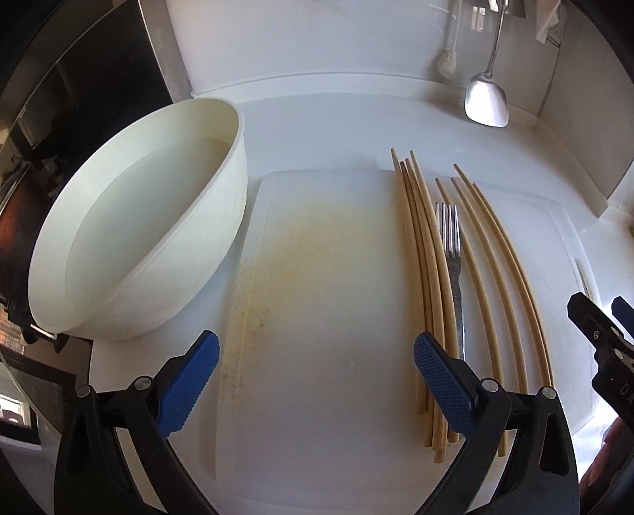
Question: So how far away from us is the point at (376, 217) in this picture?
Answer: about 192 mm

Question: how far away is the point at (370, 467) from the camera in this shot
Answer: about 106 mm

Question: Camera distance of the point at (426, 386)?
Answer: about 125 mm

Question: When you look at this photo, can you tell me which of the two, the point at (428, 312) or the point at (252, 283), is positioned farther away from the camera that took it?
Answer: the point at (252, 283)

Question: How far does the camera sit from the point at (197, 195)?
Answer: about 206 mm

